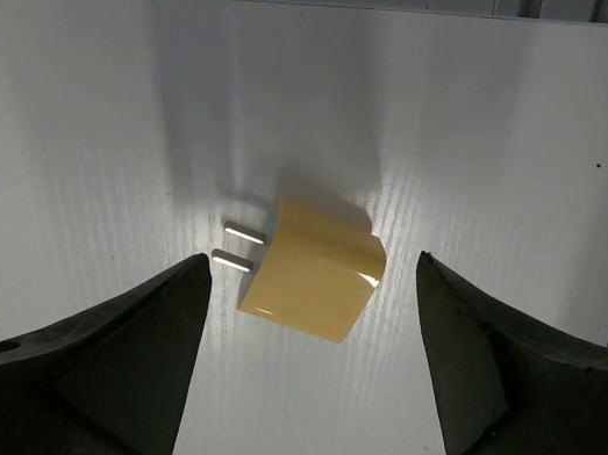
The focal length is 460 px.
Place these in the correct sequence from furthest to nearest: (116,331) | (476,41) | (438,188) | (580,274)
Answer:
(580,274) > (438,188) > (476,41) > (116,331)

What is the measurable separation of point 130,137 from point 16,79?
39 mm

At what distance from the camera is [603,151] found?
0.175 metres

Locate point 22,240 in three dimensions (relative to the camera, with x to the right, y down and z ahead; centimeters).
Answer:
(-10.7, 0.5, 17.9)

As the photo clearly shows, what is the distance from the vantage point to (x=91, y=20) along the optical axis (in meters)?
0.146

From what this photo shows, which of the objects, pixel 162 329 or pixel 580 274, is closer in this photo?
pixel 162 329

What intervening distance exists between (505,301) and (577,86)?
0.097m

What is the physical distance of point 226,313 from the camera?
0.199 metres

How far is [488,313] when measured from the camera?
0.093 m

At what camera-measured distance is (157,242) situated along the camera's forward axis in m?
0.182

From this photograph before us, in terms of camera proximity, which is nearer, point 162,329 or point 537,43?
point 162,329

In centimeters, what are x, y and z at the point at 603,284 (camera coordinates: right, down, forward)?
(13.9, 2.7, 20.5)

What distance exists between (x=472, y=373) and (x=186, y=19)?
0.133 m

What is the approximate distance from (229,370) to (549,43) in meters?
0.188

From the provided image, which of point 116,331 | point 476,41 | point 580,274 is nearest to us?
point 116,331

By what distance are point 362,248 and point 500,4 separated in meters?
0.100

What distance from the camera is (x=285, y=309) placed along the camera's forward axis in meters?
0.167

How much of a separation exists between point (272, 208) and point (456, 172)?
0.240 ft

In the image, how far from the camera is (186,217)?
0.584 ft

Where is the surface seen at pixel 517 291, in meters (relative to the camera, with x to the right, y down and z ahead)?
(0.097, 0.029, 0.203)

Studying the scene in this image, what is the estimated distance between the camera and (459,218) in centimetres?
18.5

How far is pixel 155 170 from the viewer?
0.169 m
